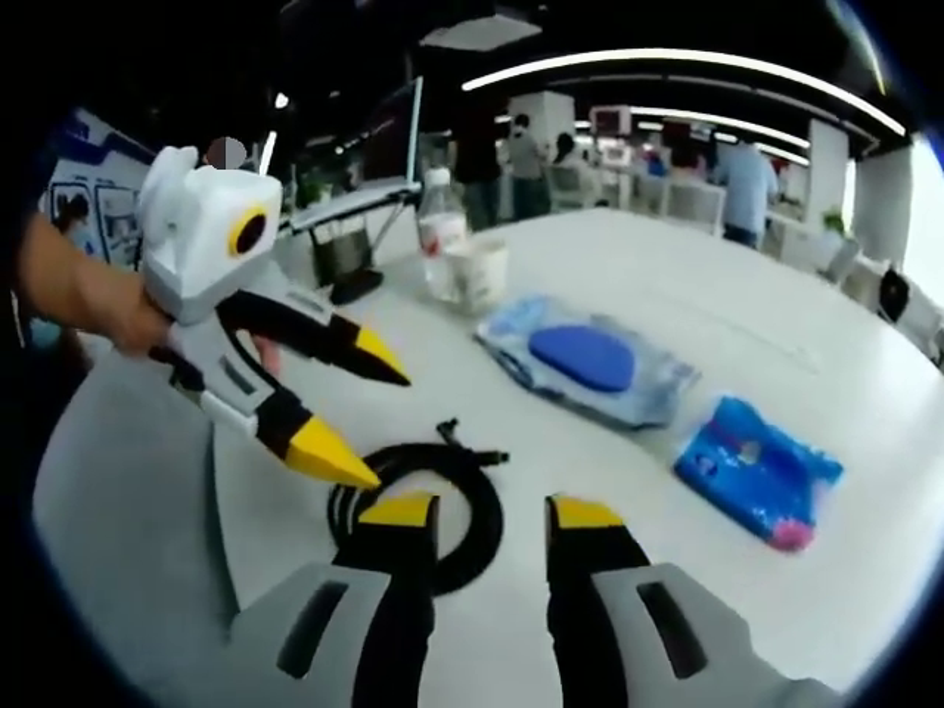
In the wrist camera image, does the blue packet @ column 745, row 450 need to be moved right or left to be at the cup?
left
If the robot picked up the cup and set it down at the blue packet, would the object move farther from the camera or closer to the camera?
closer
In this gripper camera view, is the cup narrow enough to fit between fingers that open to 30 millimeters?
nope
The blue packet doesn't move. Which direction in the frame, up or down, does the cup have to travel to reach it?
down
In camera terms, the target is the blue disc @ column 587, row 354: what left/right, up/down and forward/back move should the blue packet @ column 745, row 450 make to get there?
left 95 millimeters, up 70 millimeters, forward 115 millimeters
